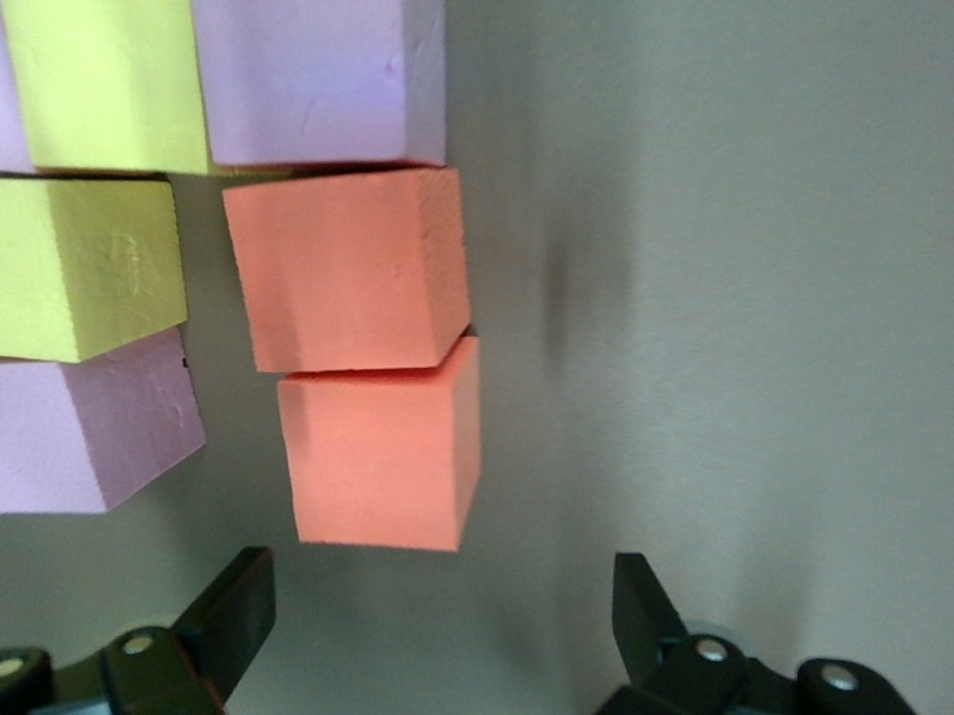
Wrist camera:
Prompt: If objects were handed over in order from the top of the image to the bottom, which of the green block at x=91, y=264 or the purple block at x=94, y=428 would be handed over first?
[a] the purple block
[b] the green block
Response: b

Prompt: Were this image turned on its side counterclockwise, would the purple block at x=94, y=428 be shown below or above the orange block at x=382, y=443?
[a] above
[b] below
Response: b

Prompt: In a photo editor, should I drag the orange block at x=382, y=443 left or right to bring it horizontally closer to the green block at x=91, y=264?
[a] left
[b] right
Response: a

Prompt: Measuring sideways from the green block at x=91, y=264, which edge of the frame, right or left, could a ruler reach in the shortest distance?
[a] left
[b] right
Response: a

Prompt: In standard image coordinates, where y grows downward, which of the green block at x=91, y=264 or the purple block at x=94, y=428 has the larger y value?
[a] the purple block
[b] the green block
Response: a

